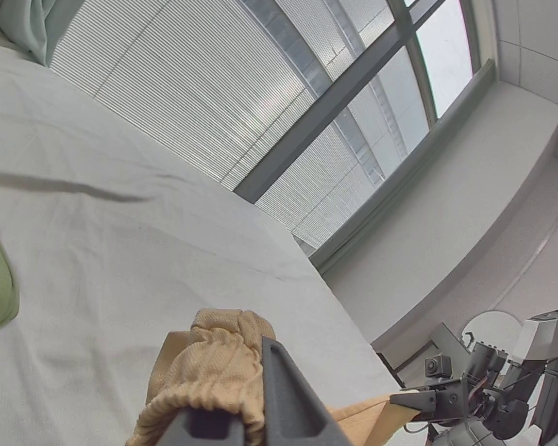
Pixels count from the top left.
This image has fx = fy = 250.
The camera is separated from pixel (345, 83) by 142.1 centimeters.
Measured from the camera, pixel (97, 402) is 19.0 centimeters away.
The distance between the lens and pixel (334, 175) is 181.0 centimeters.
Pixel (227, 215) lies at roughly 100.1 centimeters from the camera.
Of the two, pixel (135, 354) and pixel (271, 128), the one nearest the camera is pixel (135, 354).
